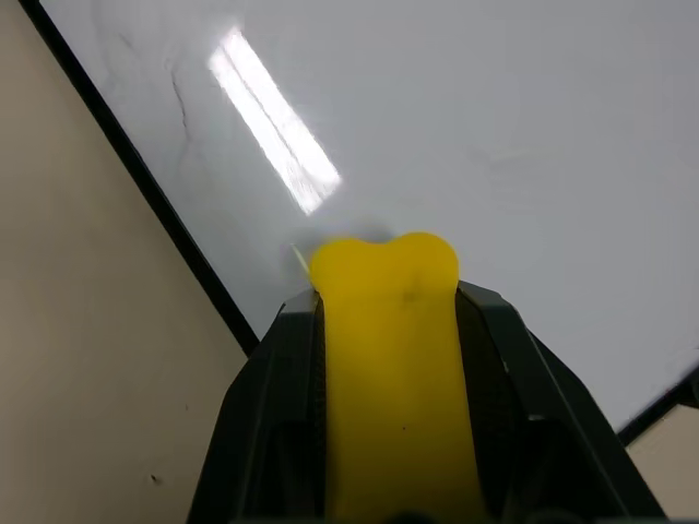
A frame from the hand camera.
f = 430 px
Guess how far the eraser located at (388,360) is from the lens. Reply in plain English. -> Depth: 0.083 meters.
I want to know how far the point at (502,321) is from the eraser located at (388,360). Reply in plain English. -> Close to 0.022 meters.
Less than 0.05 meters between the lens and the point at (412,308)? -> No
